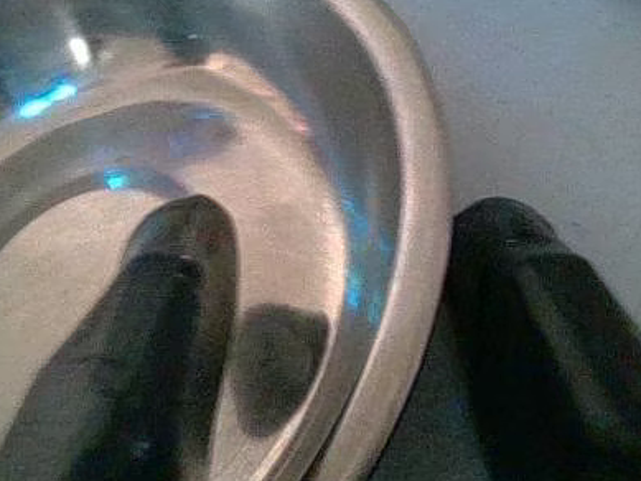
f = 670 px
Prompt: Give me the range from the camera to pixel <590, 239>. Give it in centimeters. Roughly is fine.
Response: 10 centimeters

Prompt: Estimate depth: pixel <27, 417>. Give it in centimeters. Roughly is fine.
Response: 6 centimeters

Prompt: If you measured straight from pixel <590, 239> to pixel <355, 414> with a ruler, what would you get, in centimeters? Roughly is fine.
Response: 5 centimeters

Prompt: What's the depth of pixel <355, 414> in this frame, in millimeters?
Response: 69 millimeters

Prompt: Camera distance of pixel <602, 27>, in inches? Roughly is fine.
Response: 5 inches

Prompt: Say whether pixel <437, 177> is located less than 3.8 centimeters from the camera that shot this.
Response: No

